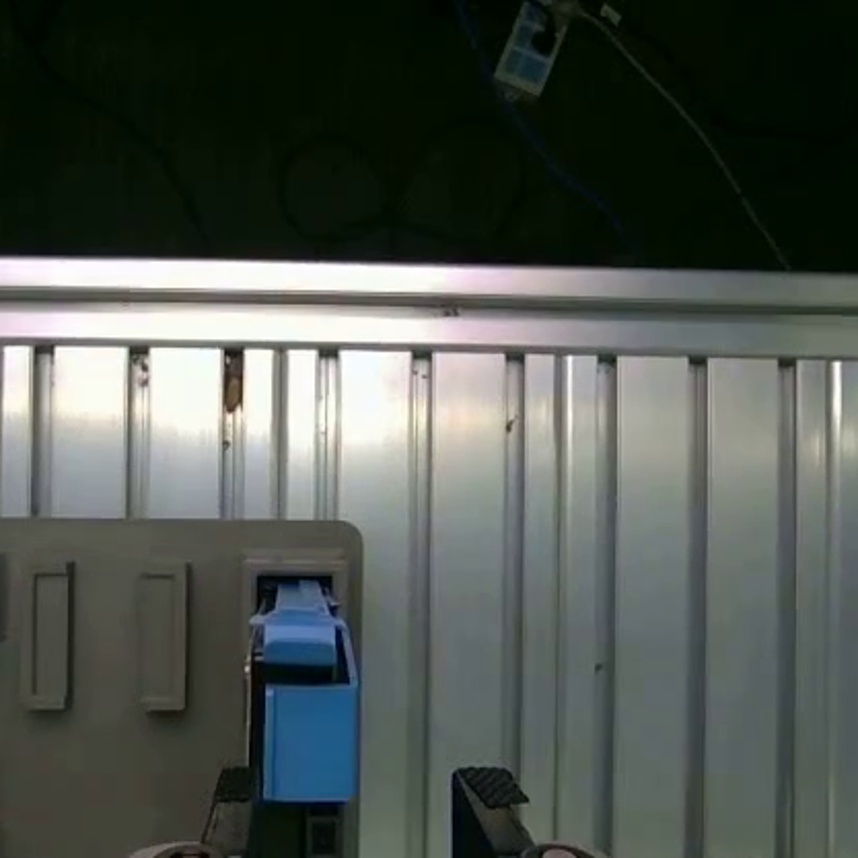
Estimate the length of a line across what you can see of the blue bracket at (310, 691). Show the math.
True size ~ 2.1 cm
Edge pixels: (264, 694), (356, 689)
Size in the image = sqrt((356 - 264)**2 + (694 - 689)**2) = 92 px
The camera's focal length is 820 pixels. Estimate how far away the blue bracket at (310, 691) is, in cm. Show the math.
Depth = focal length * true size / size in the image = 820 * 2.1 / 92 = 18.7 cm
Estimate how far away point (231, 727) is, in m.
0.333
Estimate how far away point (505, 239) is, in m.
1.202
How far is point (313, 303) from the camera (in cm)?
35.1
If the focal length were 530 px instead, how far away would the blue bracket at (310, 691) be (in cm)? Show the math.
Depth = focal length * true size / size in the image = 530 * 2.1 / 92 = 12.1 cm
